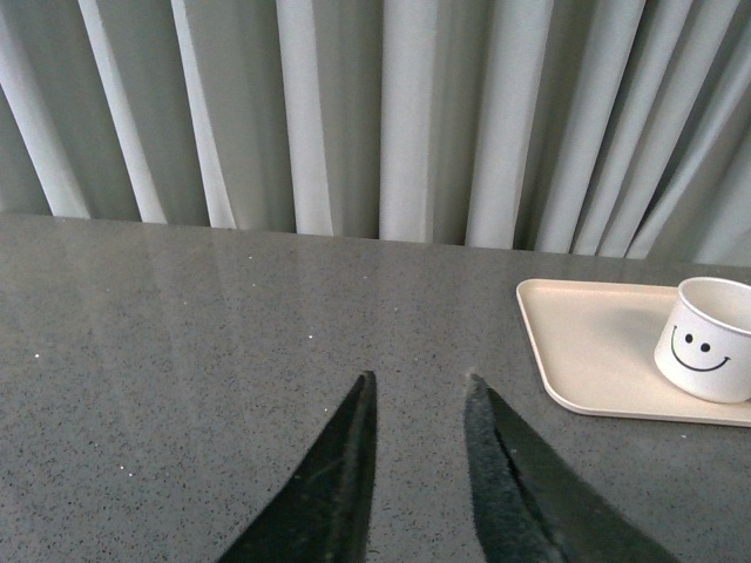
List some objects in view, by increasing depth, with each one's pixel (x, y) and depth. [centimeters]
white smiley face cup: [703, 346], 40.6 cm
beige tray: [593, 344], 50.0 cm

